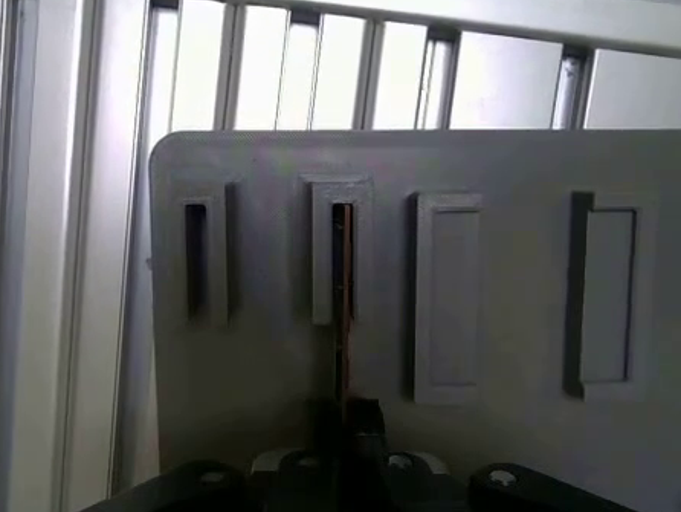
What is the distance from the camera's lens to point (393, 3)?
0.564ft

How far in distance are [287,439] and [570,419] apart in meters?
0.083

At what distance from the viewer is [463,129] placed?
0.579 feet

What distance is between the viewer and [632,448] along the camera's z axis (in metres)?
0.186

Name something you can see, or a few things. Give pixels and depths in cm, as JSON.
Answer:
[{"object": "grey plastic tray", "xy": [524, 286], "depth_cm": 17.5}]

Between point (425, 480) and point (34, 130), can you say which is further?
point (34, 130)

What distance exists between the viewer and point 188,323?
6.64 inches

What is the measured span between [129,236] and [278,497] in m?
0.100

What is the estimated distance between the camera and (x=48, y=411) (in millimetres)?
176

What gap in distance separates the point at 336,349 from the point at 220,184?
5.6 cm

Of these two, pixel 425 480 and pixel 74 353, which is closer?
pixel 425 480

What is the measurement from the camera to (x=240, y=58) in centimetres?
17.0

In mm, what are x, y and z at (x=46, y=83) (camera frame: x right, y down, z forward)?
(-84, -49, 165)

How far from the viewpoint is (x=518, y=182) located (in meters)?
0.172

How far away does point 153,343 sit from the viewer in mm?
176

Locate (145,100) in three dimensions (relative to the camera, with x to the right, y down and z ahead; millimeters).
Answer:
(-56, -45, 169)

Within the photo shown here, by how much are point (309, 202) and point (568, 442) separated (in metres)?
0.105
